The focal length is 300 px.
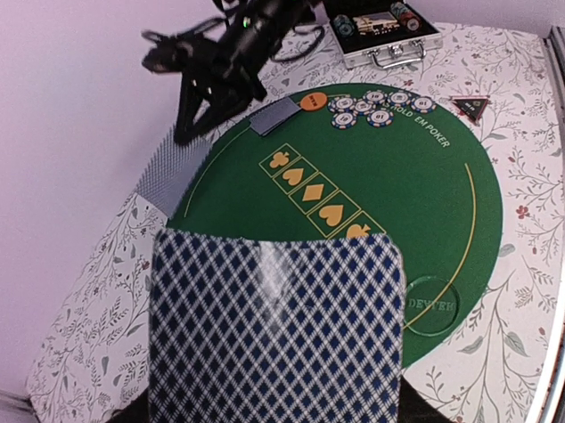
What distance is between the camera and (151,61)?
29.1 cm

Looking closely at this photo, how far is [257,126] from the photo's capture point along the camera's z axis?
516mm

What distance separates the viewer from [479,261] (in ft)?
0.876

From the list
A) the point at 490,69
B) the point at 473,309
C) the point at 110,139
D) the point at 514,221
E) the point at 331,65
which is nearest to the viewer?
the point at 473,309

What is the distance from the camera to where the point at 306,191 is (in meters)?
0.402

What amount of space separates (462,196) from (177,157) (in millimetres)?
320

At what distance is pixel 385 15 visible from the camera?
0.566 m

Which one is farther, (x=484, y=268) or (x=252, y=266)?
(x=484, y=268)

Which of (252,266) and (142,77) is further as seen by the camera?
(142,77)

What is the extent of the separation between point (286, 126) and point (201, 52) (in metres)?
0.261

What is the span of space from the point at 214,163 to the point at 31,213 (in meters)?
0.347

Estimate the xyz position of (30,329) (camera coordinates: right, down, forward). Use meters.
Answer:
(-0.488, 0.231, 0.418)

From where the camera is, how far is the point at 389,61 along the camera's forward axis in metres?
0.493

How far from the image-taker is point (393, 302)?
63 millimetres

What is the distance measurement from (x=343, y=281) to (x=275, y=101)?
53.8 cm

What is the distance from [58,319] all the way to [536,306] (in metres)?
0.739

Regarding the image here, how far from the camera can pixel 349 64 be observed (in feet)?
1.723

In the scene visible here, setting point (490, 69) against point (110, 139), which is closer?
point (490, 69)

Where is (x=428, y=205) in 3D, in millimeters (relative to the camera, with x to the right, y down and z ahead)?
(168, -7, 324)

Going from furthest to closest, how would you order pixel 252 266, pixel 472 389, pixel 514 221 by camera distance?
1. pixel 514 221
2. pixel 472 389
3. pixel 252 266

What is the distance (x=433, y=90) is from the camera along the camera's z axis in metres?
0.423

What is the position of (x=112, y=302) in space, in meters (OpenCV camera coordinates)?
(-0.275, 0.149, 0.426)
